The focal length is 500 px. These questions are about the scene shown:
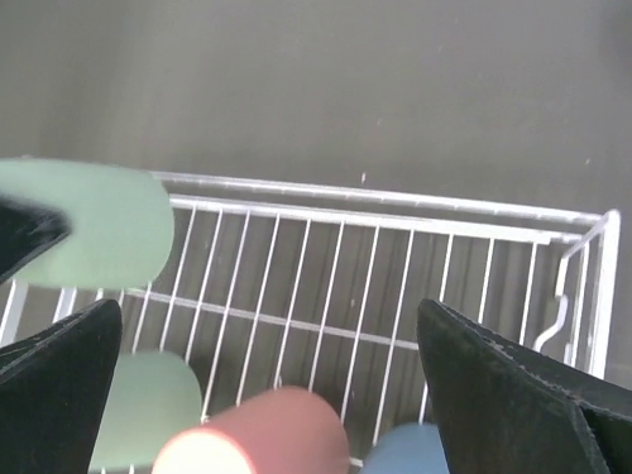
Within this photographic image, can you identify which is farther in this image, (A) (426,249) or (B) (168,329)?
(B) (168,329)

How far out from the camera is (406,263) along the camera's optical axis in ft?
1.307

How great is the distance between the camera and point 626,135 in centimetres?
37.9

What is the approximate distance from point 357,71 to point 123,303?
12.31 inches

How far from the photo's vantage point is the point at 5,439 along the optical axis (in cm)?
8.2

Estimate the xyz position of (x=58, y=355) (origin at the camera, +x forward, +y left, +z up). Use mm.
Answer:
(102, 55, -26)

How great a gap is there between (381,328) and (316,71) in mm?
243

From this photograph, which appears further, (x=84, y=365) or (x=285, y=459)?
(x=285, y=459)

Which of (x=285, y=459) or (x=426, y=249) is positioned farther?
(x=426, y=249)

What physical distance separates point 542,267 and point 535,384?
313 mm

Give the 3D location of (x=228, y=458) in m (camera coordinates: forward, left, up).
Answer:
(0.231, 0.042, -0.105)

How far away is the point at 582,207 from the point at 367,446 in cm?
24.0

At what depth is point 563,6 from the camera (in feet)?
1.359

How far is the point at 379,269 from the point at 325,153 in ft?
0.381

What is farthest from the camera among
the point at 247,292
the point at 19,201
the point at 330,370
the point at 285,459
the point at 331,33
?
the point at 331,33

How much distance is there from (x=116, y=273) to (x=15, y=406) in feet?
0.636

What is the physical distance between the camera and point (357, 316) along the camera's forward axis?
15.92 inches

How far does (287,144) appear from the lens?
45.8cm

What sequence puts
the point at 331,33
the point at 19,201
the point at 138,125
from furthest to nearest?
the point at 138,125, the point at 331,33, the point at 19,201

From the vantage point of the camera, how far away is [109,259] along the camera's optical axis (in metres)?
0.261

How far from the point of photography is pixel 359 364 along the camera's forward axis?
1.296 ft

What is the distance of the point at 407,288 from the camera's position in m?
0.398

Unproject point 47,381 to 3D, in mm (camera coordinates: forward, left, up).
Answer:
(97, 55, -30)
